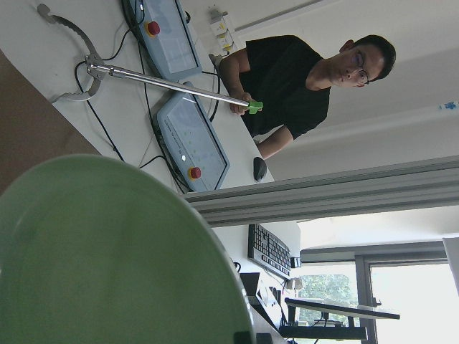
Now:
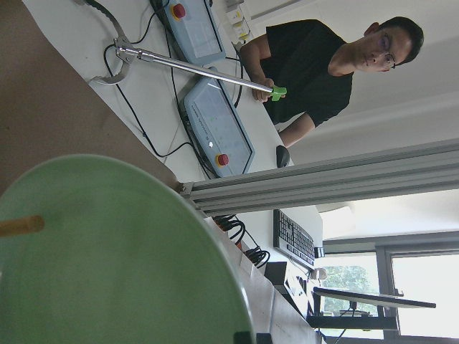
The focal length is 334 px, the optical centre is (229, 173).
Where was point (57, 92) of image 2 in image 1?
[19, 113]
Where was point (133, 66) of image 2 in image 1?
[104, 82]
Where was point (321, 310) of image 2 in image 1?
[296, 320]
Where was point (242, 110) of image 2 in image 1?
[218, 123]
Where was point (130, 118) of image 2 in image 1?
[100, 133]
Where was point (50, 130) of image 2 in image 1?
[10, 150]
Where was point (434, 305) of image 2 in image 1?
[398, 317]
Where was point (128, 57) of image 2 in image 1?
[99, 74]
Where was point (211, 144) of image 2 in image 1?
[183, 157]
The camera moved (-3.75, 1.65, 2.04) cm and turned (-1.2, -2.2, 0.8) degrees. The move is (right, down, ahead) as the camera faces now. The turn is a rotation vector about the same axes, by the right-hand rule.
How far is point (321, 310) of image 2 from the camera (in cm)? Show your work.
Match in image 1: (296, 320)
Lens distortion: small
Corrected for the turn = (296, 320) rotated by (1.2, 2.2, -0.8) degrees = (311, 312)
Disparity in x = 311 - 321 = -10 px
Pixels from centre = 311 - 229 = 82 px
Depth = (focal length * move right - pixels from centre * move ahead) / disparity = (334 * (-3.75) - 82 * 2.04) / (-10) = (-1252.5 - 167.28) / (-10) = -1419.78 / (-10) = 142.0 cm
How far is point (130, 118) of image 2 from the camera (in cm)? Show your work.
Match in image 1: (100, 133)
Lens distortion: small
Corrected for the turn = (100, 133) rotated by (1.2, 2.2, -0.8) degrees = (114, 128)
Disparity in x = 114 - 130 = -16 px
Pixels from centre = 114 - 229 = -115 px
Depth = (focal length * move right - pixels from centre * move ahead) / disparity = (334 * (-3.75) - (-115) * 2.04) / (-16) = (-1252.5 - (-234.6)) / (-16) = -1017.9 / (-16) = 63.6 cm
